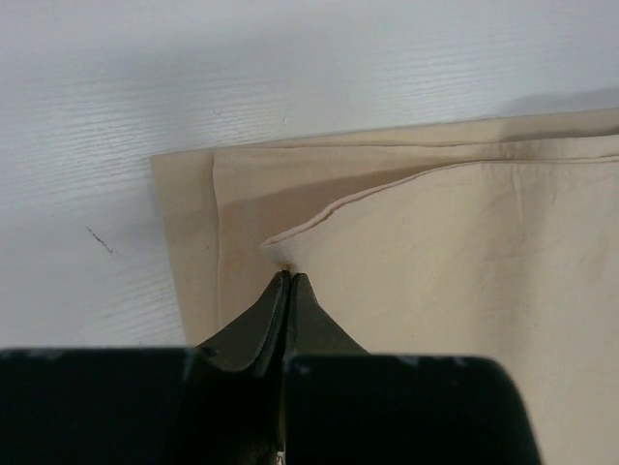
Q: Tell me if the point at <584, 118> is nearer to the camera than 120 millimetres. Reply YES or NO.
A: NO.
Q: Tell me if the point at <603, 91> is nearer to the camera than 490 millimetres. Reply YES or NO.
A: YES.
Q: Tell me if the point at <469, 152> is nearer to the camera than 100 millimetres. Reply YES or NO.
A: NO.
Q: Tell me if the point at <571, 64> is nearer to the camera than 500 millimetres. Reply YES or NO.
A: YES.
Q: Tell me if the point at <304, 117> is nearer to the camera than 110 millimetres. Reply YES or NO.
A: NO.
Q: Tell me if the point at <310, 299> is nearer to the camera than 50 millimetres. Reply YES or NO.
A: NO.
